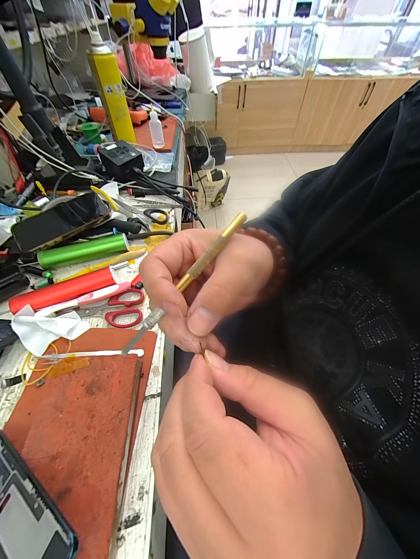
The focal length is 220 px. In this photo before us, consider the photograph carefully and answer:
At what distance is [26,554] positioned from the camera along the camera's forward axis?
0.157 metres

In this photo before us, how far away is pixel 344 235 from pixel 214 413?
189 mm

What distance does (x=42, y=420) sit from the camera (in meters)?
0.222

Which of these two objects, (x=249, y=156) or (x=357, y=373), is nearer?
(x=357, y=373)

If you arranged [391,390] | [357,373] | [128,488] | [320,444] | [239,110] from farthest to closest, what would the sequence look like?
[239,110] > [128,488] > [357,373] > [391,390] > [320,444]

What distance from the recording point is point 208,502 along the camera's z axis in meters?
0.087

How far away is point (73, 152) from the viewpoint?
1.805 feet

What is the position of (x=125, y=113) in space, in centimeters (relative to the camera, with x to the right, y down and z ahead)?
(-23.6, -46.2, 60.2)

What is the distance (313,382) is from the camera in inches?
7.71

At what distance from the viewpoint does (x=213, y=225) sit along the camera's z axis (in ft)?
5.621

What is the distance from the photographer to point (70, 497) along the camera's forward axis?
0.190 metres

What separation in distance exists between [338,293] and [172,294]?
0.162m

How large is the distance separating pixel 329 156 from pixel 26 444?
285.3 centimetres

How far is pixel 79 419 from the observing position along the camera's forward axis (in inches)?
8.79

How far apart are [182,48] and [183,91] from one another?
1.063 feet

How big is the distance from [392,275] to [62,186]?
0.671 m

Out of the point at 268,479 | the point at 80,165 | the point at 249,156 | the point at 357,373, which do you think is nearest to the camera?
the point at 268,479

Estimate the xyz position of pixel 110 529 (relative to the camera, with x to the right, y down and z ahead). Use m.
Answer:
(-0.083, 0.207, 0.179)

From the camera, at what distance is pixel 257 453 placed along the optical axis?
8.9 cm

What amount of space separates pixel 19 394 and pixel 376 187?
437mm

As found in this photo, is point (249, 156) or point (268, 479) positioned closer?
point (268, 479)

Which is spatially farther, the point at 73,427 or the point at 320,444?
the point at 73,427

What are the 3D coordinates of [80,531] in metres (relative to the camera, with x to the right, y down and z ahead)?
(-0.108, 0.208, 0.179)
